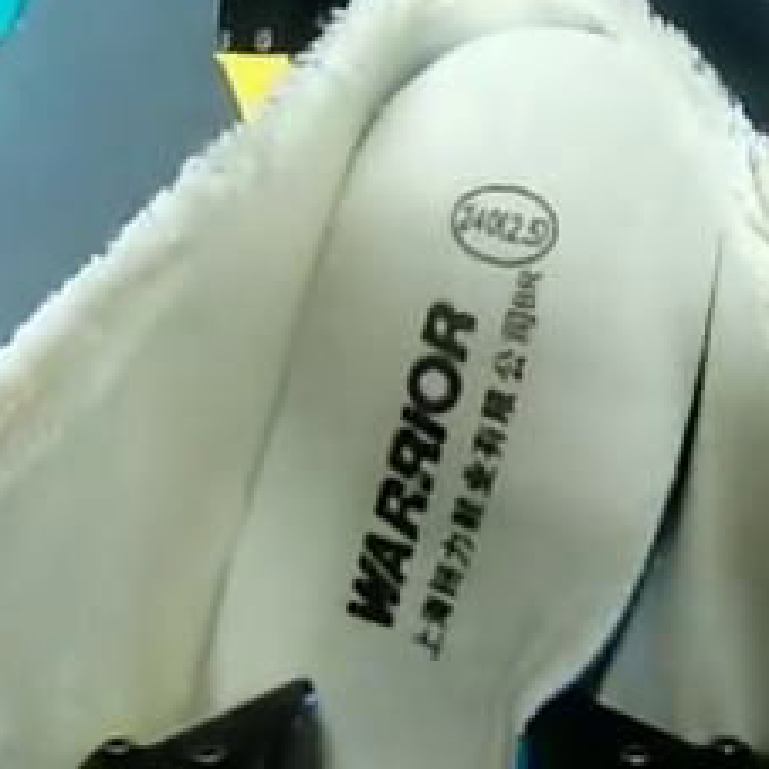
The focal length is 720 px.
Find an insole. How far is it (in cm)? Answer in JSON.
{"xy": [492, 364], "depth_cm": 10.0}
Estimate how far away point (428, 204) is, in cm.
10.0
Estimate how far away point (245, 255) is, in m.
0.094
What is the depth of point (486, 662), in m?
0.102
